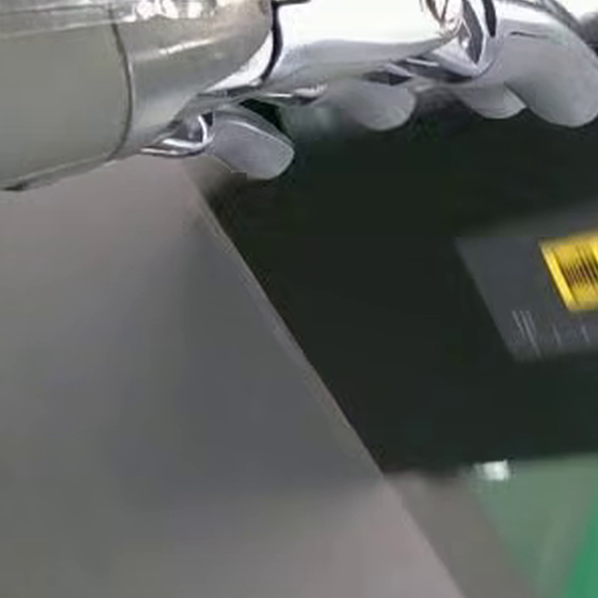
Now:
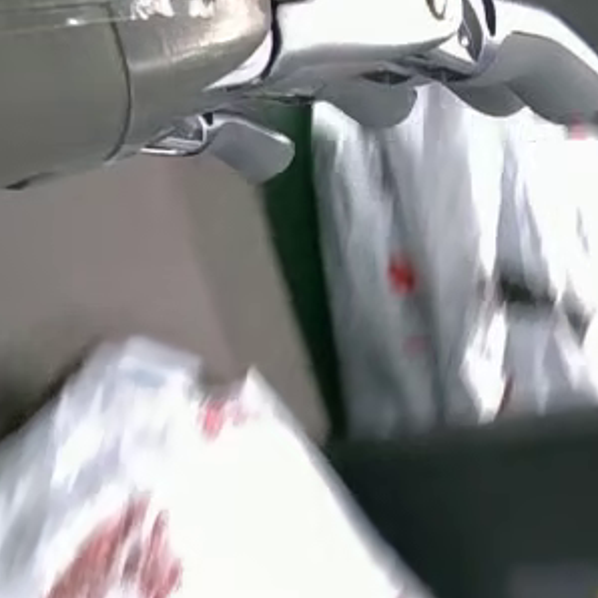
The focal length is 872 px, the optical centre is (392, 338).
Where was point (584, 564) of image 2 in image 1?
[531, 215]
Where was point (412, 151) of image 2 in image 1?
out of view
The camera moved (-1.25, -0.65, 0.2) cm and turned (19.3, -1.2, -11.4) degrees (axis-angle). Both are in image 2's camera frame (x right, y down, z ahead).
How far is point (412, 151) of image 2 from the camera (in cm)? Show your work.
Match in image 1: out of view, so can't triangulate
Depth by eye ≈ 41.3 cm
